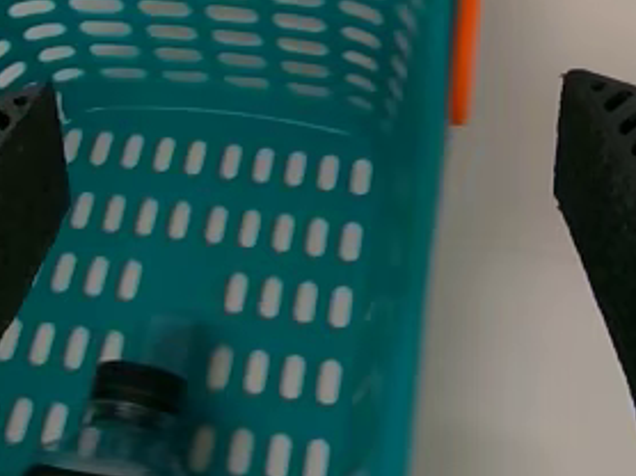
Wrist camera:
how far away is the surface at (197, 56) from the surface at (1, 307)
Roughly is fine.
about 14 in

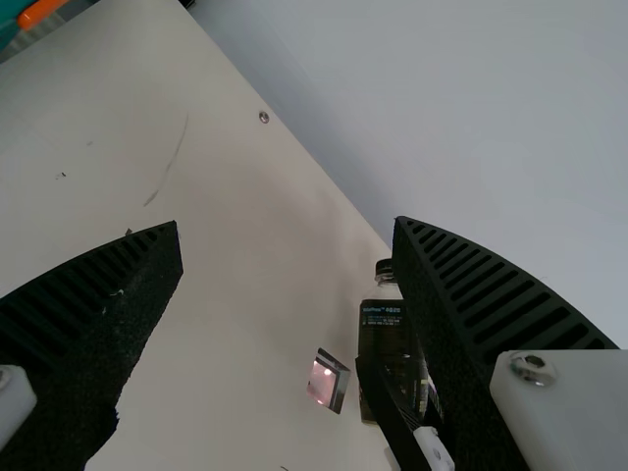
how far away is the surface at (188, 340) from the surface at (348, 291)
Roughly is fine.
about 9 in

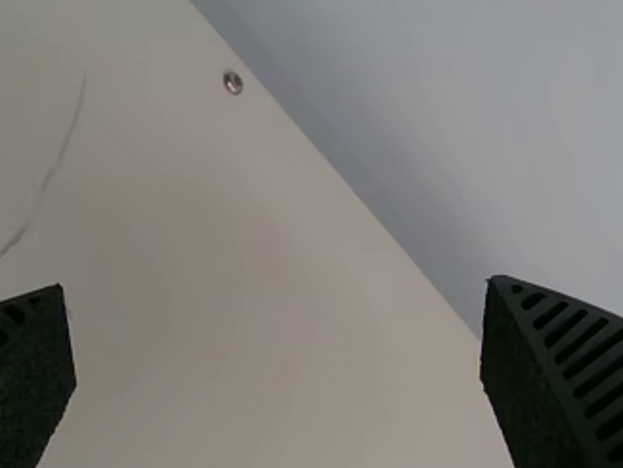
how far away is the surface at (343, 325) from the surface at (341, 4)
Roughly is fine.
about 8 in

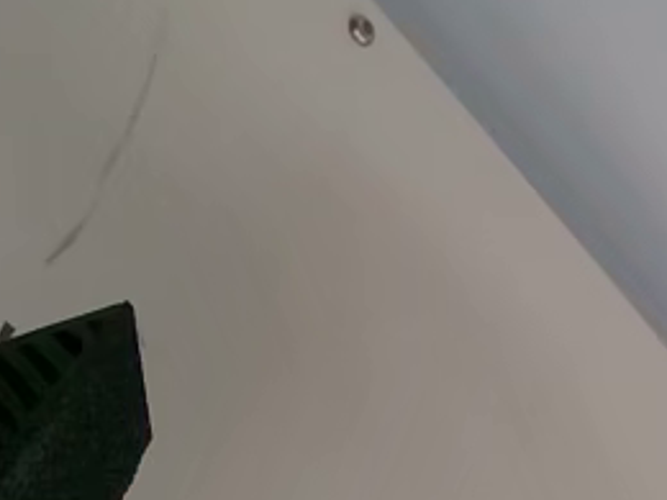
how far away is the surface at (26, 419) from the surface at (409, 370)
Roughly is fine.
about 12 in

